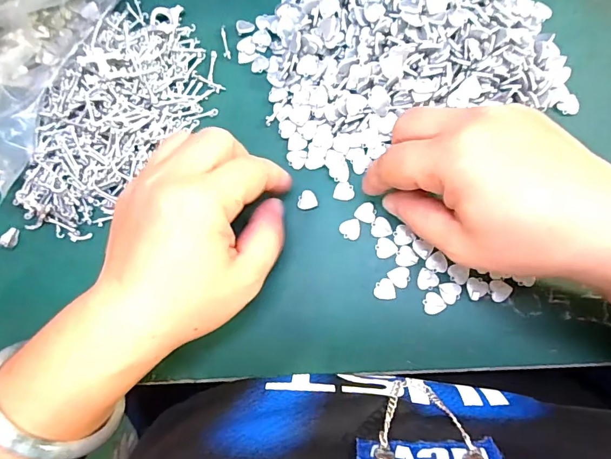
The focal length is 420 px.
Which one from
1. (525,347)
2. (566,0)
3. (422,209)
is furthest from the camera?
(566,0)

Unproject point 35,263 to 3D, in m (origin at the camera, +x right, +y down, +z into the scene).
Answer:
(-0.171, 0.021, 0.264)

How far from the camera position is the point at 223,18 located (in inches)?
11.08

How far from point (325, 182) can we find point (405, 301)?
8.5 centimetres

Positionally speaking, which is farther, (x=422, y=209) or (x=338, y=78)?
(x=338, y=78)

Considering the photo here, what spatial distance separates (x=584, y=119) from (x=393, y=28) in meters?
0.13

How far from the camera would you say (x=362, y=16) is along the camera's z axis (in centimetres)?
24.5

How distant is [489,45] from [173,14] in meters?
0.20

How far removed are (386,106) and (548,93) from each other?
97 millimetres

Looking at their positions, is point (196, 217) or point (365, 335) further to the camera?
point (365, 335)

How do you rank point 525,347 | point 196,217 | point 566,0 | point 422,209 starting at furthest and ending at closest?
point 566,0 > point 525,347 > point 422,209 > point 196,217

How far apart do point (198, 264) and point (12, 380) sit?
0.10 m

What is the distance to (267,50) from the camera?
10.70 inches

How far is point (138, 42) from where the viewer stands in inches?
10.59

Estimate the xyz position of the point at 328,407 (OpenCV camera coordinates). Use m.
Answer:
(0.010, 0.078, 0.182)

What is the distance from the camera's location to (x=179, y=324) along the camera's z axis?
18.8 centimetres

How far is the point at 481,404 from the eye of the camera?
19.7cm

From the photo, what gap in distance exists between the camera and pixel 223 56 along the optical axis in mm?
275

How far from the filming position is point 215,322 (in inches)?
7.87

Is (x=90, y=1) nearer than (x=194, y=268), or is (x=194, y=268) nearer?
(x=194, y=268)

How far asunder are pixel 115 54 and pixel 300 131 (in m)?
0.12

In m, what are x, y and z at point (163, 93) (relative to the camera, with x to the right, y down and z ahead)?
(-0.091, -0.086, 0.266)

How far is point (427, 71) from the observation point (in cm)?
23.8
